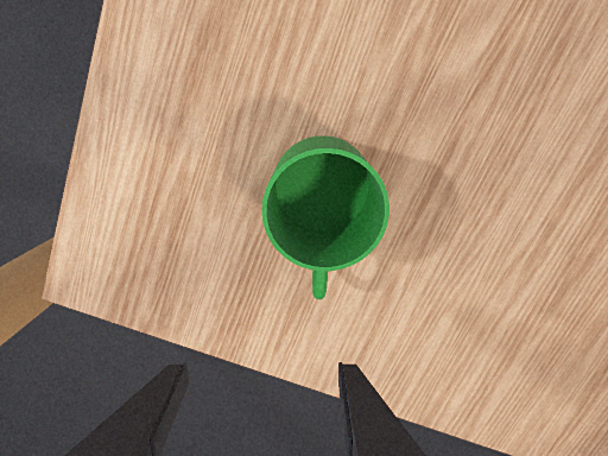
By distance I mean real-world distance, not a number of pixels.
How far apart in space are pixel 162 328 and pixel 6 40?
92.8 cm

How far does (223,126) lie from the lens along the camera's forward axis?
1.067ft

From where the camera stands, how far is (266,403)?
123.1cm

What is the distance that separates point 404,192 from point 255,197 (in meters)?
0.124

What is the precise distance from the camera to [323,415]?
1.242 meters

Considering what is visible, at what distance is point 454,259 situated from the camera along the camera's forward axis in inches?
14.08

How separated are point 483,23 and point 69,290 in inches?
16.12

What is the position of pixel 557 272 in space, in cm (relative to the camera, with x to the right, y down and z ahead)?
(22.3, 3.9, 36.0)

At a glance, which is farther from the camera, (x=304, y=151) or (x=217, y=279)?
(x=217, y=279)

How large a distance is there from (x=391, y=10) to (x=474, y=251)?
0.676 feet

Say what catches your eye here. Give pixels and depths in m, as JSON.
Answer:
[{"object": "mug", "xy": [324, 207], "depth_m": 0.341}]

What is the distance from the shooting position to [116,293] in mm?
373

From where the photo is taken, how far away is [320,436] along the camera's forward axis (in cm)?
126.8

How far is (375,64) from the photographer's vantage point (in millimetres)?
310

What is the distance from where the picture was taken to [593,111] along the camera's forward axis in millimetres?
318

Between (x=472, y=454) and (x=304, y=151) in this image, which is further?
(x=472, y=454)

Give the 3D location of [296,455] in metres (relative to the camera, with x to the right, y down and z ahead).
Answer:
(-0.024, 0.719, 1.292)

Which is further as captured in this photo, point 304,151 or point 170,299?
point 170,299
